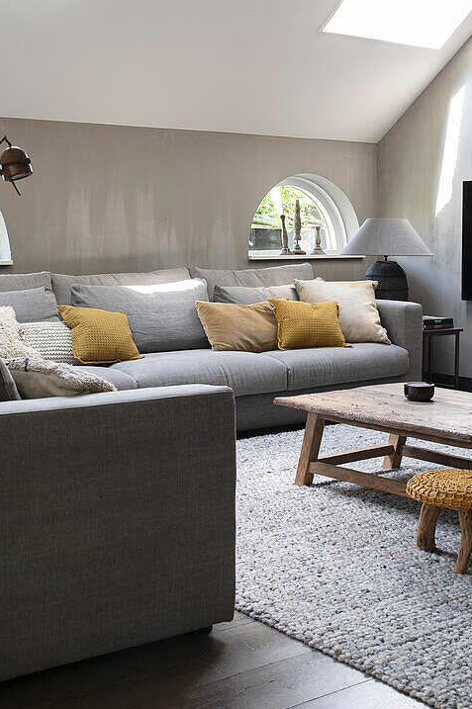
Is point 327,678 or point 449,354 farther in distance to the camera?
point 449,354

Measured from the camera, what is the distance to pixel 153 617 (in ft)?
7.14

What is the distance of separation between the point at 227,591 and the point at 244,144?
428 cm

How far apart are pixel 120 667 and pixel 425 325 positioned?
4154 mm

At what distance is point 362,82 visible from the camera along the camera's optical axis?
6052 mm

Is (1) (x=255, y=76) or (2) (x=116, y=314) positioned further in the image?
(1) (x=255, y=76)

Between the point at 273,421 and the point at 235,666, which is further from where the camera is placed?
the point at 273,421

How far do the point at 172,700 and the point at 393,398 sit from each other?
2014 mm

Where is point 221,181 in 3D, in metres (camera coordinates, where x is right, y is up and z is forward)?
(-0.10, 1.19, 5.93)

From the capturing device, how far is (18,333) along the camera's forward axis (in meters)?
4.09

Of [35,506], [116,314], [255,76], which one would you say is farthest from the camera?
[255,76]

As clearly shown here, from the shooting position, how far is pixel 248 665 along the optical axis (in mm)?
2152

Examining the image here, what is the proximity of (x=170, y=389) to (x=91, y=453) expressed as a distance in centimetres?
29

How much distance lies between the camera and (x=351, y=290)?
5.52 m

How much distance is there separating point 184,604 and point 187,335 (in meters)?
2.95

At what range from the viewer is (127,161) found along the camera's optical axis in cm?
551

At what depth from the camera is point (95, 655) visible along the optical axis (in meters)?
2.11

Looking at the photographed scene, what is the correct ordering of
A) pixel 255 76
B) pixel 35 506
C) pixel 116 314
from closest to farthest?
1. pixel 35 506
2. pixel 116 314
3. pixel 255 76

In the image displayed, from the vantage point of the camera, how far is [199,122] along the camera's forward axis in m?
5.74

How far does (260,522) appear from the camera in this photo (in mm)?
3203

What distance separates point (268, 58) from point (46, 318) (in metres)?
2.26

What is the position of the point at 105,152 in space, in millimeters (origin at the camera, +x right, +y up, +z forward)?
(-822, 1271, 5411)

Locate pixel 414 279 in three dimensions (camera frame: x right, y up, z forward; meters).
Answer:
(1.34, 0.57, 6.60)
